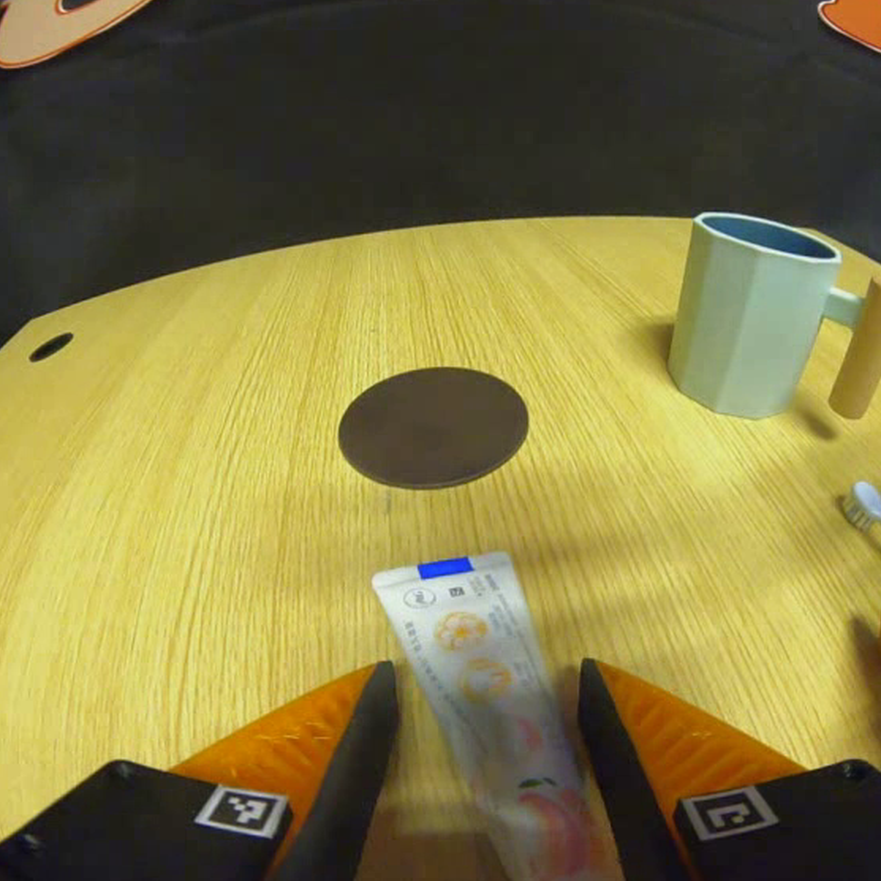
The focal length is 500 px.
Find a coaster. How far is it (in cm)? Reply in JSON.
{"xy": [432, 426], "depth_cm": 22.7}
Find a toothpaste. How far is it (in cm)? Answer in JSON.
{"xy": [495, 709], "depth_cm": 12.5}
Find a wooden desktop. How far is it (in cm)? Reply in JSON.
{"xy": [139, 510], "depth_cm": 19.5}
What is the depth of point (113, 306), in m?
0.405
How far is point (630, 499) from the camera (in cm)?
19.1
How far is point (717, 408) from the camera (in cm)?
22.5
